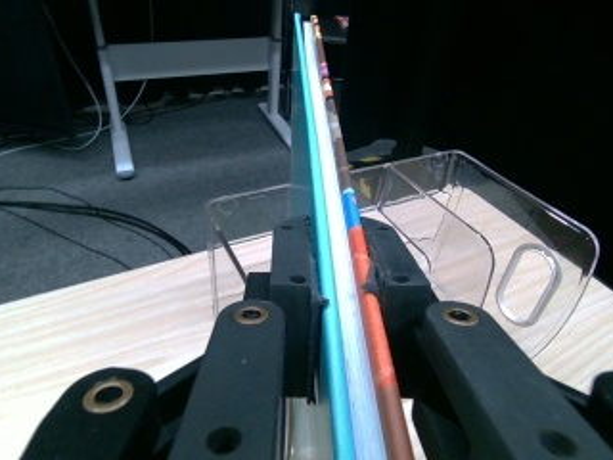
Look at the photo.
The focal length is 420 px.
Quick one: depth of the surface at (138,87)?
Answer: 195.3 centimetres
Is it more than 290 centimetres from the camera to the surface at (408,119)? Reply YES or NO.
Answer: NO
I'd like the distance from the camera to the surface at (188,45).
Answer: 179.4 centimetres
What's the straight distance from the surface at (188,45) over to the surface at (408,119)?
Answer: 107.6 centimetres
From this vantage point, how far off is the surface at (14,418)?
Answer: 29.5 centimetres
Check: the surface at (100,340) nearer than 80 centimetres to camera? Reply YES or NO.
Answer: YES
